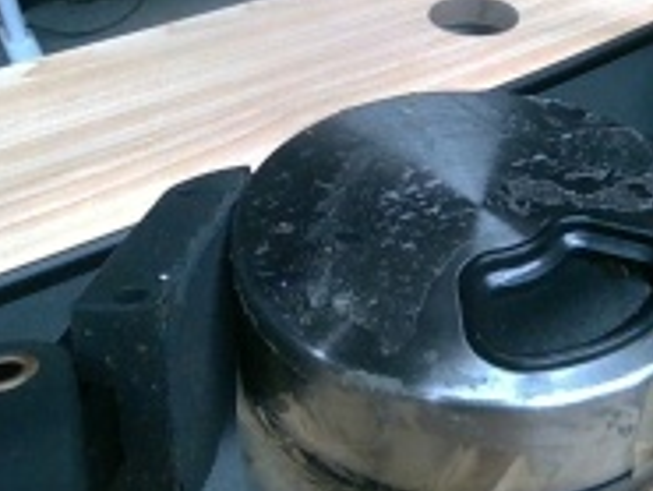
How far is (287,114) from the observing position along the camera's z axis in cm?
33.1

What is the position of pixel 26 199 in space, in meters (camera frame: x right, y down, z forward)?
(-0.112, -0.018, 0.297)

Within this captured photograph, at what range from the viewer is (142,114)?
337 millimetres

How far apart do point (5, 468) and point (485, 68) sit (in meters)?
0.327

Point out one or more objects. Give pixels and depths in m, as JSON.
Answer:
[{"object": "dark metal lid", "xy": [481, 241], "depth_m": 0.074}]

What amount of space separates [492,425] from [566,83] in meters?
0.297

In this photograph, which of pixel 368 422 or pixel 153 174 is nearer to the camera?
pixel 368 422

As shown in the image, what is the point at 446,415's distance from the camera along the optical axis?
62mm

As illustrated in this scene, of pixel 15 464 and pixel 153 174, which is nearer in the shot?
pixel 15 464

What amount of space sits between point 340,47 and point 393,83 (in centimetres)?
4.4

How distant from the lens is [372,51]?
37.3 centimetres

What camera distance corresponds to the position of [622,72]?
33.4 centimetres

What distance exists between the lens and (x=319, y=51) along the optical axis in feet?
1.231

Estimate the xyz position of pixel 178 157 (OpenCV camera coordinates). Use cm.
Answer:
(-5.9, -3.6, 31.3)

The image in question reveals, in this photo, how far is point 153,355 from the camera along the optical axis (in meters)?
0.070

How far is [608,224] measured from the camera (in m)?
0.075
